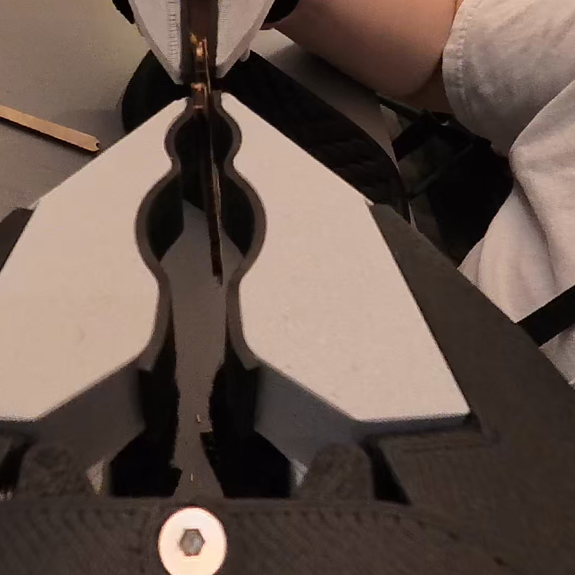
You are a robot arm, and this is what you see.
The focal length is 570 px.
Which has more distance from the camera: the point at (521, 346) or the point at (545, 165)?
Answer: point at (545, 165)
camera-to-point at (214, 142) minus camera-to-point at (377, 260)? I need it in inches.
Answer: 1.4
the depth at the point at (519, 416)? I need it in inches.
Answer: 2.9
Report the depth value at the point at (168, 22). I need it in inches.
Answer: 5.4
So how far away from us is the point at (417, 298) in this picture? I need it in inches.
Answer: 3.3
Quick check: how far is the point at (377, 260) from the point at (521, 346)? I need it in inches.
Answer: 0.8
